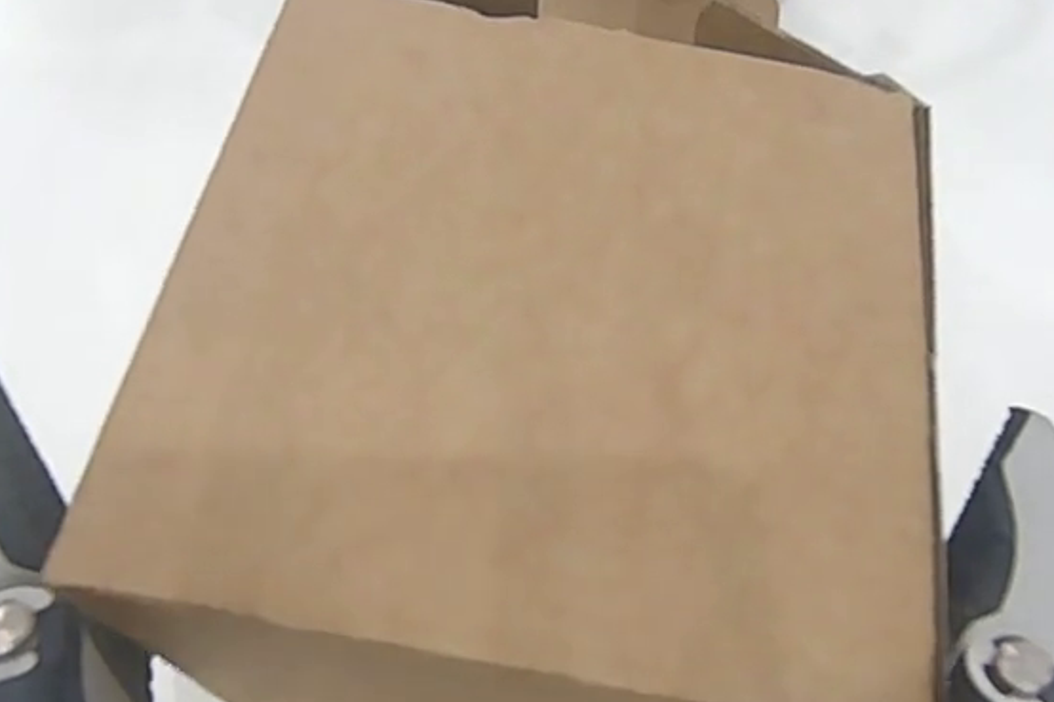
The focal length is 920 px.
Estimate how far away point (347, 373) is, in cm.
9.6
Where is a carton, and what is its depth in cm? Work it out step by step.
Pixel: (529, 383)
Opposite edges: (166, 278), (935, 431)
Apparent size = √((935 − 166)² + (431 − 278)²) = 784 px
Physical size ≈ 8.5 cm
Depth = focal length × physical size ÷ apparent size = 920 × 8.5 ÷ 784 = 10.0 cm
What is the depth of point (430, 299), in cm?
9.9
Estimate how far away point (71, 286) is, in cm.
18.7
